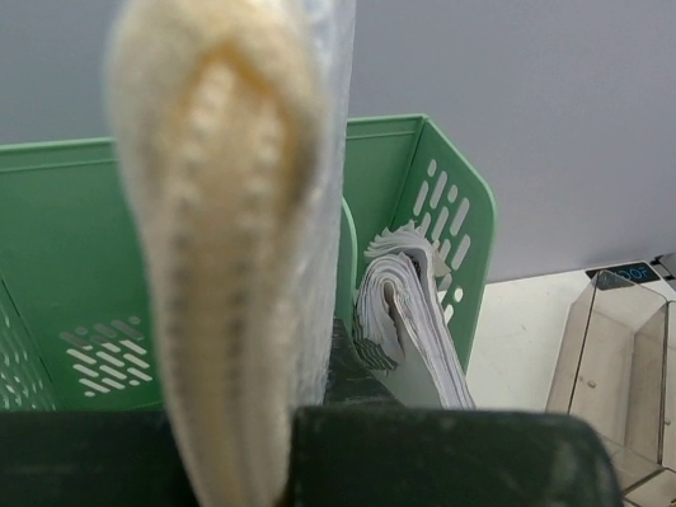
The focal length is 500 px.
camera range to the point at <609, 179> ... 0.54m
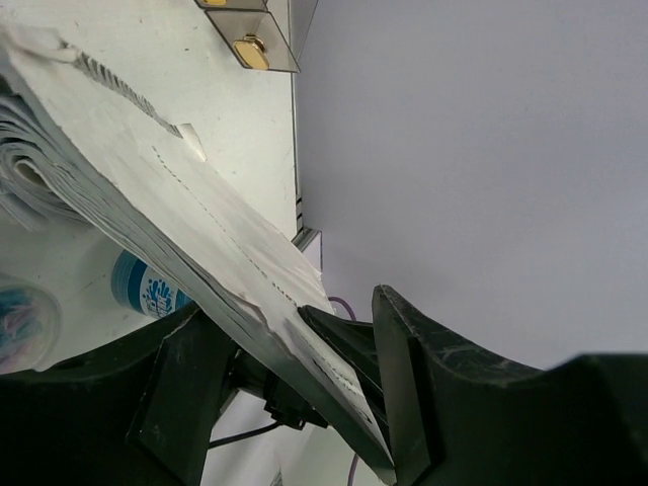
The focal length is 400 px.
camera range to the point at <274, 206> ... 0.56m
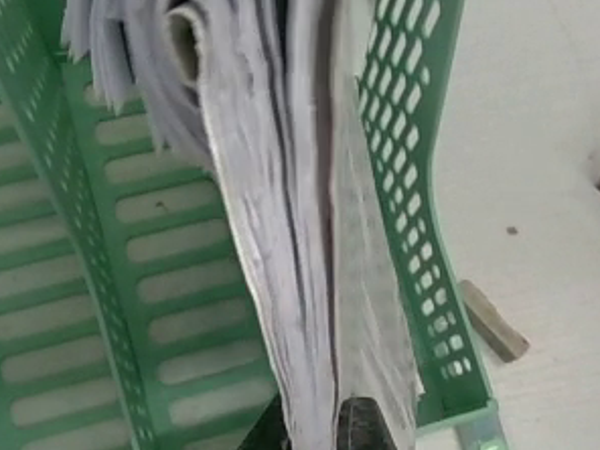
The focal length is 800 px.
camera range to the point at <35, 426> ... 0.42m
